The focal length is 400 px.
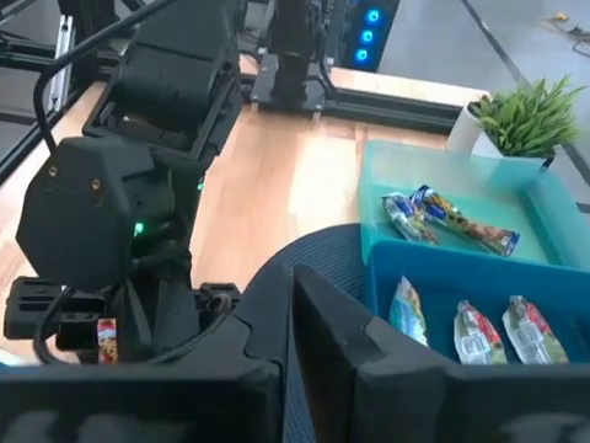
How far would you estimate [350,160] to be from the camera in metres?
0.647

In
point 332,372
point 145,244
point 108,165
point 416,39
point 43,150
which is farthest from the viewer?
point 416,39

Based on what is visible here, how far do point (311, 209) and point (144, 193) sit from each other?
0.370 metres

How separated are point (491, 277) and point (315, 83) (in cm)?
46.1

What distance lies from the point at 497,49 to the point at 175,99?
439.2cm

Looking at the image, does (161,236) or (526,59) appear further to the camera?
(526,59)

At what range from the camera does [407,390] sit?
4.8 centimetres

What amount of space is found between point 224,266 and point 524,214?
44.0cm

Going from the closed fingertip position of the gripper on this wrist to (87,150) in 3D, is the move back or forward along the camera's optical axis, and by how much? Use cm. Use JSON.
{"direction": "forward", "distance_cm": 6.2}

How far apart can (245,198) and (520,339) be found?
1.172 feet

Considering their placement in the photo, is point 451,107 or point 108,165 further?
point 451,107

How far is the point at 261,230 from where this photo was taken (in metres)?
0.508

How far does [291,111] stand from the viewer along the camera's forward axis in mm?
697

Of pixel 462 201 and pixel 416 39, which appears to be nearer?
pixel 462 201

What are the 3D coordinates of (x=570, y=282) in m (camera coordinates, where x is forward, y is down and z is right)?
(0.448, 0.064, 0.291)

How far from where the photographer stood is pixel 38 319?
0.249 metres

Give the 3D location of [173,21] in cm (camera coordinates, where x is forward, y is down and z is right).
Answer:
(22.9, -12.0, -7.3)

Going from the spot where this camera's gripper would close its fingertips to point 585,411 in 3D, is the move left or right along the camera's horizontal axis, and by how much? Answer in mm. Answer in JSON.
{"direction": "right", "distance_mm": 25}

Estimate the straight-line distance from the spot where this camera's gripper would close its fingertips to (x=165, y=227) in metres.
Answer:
0.130

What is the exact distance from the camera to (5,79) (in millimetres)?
2154

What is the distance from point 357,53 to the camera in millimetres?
2910

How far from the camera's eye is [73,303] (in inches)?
10.29

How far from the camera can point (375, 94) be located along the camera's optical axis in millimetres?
770

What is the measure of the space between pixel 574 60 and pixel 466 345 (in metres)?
4.575

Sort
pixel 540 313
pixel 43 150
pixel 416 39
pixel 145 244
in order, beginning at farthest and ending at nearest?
pixel 416 39
pixel 43 150
pixel 540 313
pixel 145 244

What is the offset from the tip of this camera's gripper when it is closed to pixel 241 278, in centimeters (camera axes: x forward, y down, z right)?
(34.1, 4.7, -6.2)

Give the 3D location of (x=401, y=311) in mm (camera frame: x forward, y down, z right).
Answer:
(424, 94, 109)
